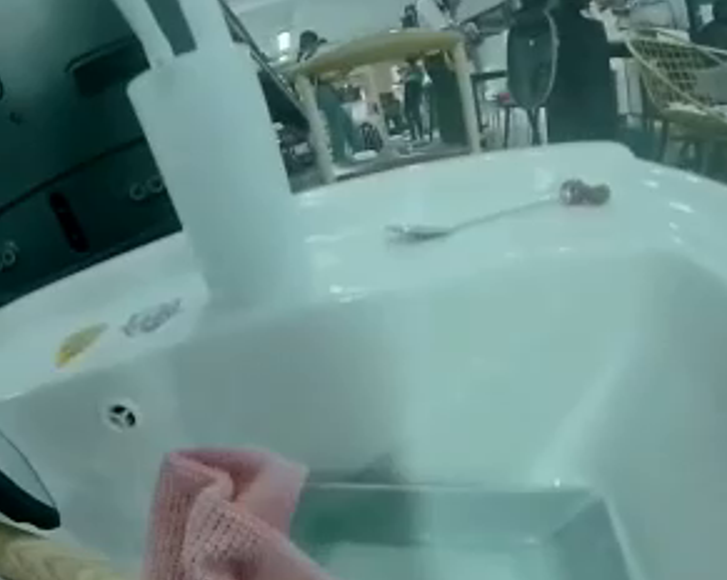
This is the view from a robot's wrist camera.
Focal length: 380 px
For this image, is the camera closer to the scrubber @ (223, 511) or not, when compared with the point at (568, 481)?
yep
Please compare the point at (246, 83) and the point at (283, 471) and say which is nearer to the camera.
Pretty sure it's the point at (283, 471).
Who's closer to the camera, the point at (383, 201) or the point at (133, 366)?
Going with the point at (133, 366).
